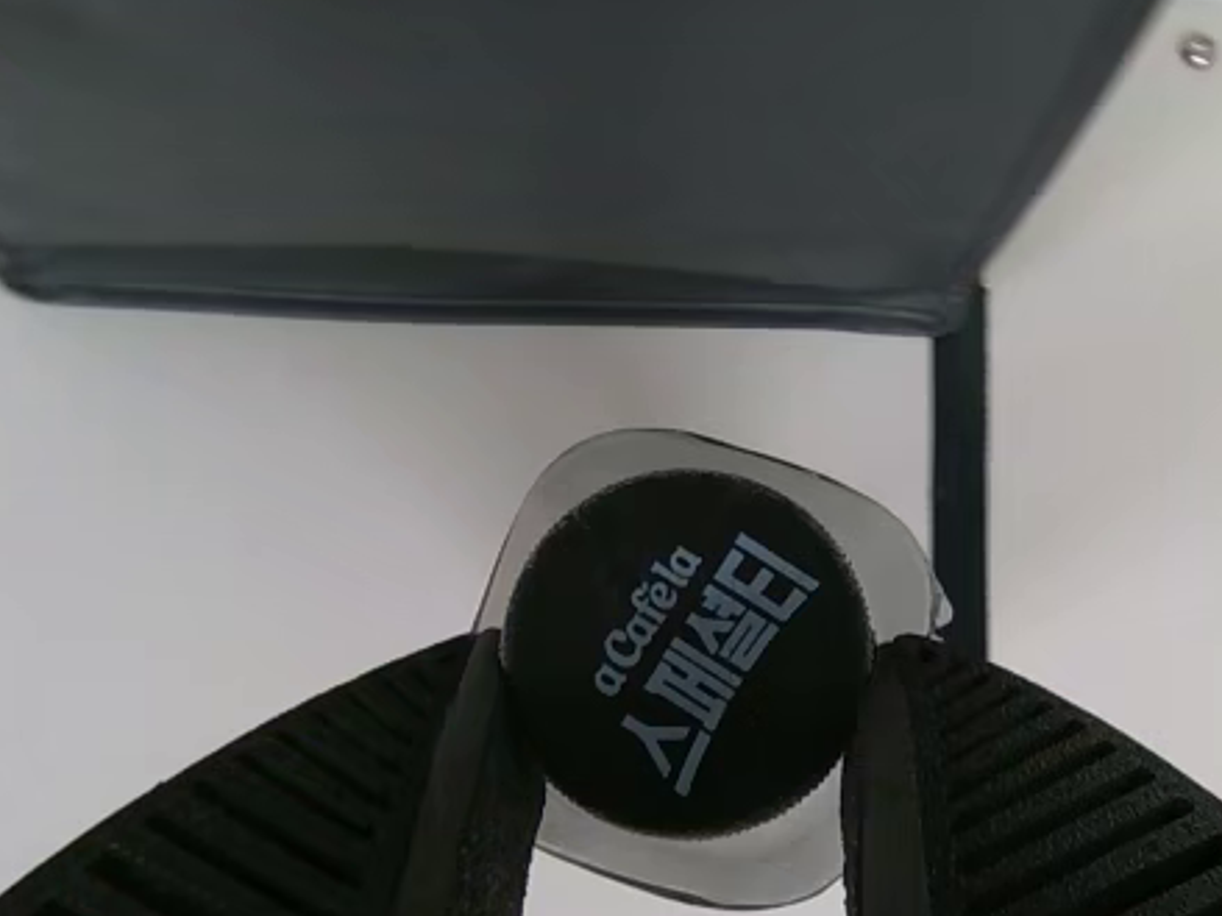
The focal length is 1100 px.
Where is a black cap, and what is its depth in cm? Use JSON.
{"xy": [686, 630], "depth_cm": 10.8}
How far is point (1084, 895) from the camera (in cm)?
7.9
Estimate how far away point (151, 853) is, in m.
0.081
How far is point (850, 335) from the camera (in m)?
0.352
